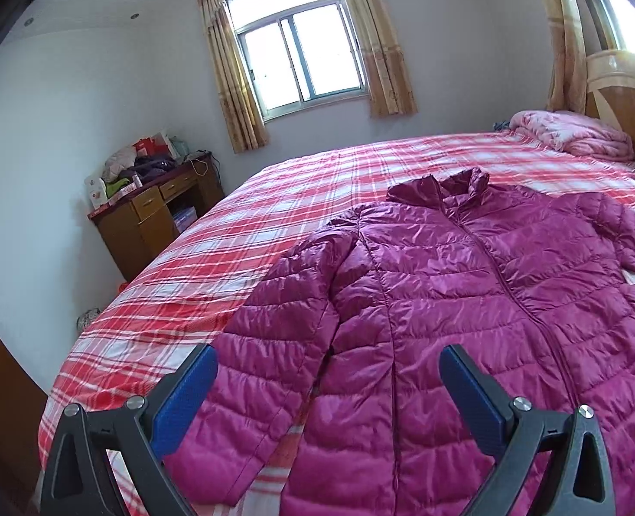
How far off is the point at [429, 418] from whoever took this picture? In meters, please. about 0.157 m
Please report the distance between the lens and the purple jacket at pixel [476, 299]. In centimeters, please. about 23.6 cm
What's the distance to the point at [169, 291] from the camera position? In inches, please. about 18.2 in
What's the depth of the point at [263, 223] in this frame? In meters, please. about 0.636 m
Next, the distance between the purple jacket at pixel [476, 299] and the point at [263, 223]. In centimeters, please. about 51.0 cm
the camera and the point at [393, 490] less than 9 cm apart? no
